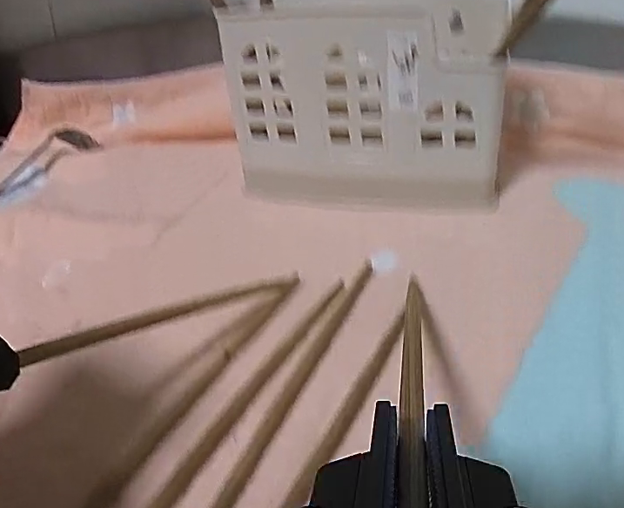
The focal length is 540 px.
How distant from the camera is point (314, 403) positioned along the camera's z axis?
24.3 centimetres

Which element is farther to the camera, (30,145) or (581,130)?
(30,145)

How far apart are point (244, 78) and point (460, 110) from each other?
147mm

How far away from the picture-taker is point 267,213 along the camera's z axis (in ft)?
1.266

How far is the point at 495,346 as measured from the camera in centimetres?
25.6

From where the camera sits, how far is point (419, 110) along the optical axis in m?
0.330

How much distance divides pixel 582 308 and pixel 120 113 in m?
0.497

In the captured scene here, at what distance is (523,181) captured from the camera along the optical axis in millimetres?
389

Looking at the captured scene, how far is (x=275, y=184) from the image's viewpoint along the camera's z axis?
397 mm

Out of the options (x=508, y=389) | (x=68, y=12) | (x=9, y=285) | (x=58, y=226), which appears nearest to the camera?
(x=508, y=389)

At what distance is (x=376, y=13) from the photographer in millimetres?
297

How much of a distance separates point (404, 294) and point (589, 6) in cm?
31.1

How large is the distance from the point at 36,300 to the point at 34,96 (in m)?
0.356

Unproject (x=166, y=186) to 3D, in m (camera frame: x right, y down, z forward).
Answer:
(-0.123, -0.057, 0.438)

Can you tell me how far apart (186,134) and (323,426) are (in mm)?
360

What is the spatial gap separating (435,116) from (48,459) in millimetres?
299

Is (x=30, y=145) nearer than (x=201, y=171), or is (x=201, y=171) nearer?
(x=201, y=171)

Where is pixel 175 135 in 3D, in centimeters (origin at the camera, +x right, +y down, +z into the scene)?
(-13.7, -11.6, 51.0)

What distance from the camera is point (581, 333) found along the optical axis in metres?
0.255

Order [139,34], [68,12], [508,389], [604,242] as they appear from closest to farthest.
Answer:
[508,389] < [604,242] < [139,34] < [68,12]

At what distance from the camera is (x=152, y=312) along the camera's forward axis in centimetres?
31.1

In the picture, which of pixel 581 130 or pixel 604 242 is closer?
pixel 604 242

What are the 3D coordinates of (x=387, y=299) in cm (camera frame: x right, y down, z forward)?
(4.2, 2.5, 29.6)
